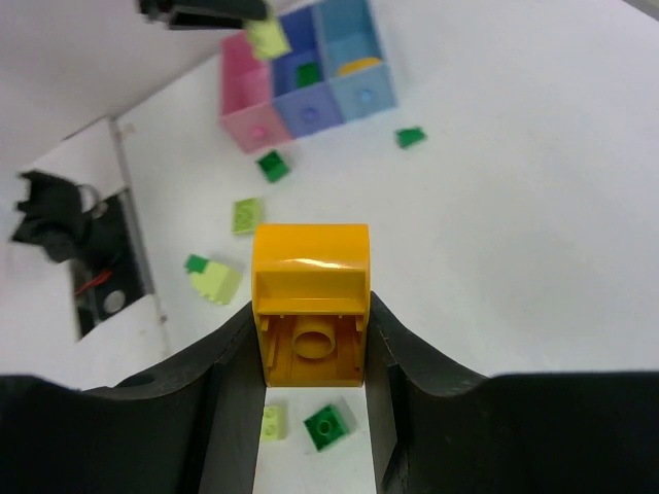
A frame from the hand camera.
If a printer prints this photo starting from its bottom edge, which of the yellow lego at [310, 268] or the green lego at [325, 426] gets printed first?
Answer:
the green lego
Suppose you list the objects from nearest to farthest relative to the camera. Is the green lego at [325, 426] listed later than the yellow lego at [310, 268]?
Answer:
yes
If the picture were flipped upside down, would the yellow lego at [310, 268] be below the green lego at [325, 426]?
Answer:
yes
